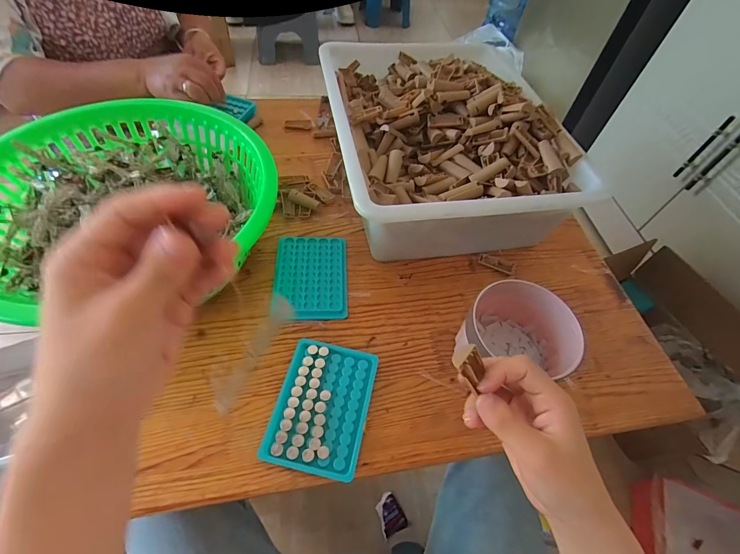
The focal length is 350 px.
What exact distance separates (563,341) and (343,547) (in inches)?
26.13

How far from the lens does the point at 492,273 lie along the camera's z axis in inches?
19.62

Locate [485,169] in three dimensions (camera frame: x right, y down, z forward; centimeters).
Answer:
(15.2, -14.1, 46.2)

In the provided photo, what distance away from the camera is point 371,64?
632mm

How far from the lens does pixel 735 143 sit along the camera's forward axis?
0.839 meters

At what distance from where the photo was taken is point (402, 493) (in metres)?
0.789

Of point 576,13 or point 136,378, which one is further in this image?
point 576,13

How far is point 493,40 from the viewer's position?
1.416 metres

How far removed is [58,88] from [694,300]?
1358 millimetres

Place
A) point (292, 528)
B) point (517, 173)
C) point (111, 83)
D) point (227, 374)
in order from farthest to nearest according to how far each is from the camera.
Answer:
point (292, 528) → point (111, 83) → point (517, 173) → point (227, 374)

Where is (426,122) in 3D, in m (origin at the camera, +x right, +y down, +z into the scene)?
(0.081, -0.222, 0.508)

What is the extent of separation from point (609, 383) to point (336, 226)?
0.406 m

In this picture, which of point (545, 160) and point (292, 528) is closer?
point (545, 160)

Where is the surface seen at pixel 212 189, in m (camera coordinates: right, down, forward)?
(-0.204, -0.113, 0.456)

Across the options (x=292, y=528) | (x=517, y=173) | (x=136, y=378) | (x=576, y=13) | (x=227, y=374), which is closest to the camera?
(x=136, y=378)

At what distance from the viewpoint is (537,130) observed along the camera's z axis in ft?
1.598

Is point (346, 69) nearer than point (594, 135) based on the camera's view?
Yes

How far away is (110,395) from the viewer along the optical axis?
0.157m

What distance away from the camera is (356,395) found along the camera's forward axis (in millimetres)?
385

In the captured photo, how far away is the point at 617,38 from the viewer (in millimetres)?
1082

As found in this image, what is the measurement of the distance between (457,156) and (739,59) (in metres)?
0.894

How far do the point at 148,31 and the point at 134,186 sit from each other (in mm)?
523

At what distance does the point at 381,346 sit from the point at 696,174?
1.051 meters
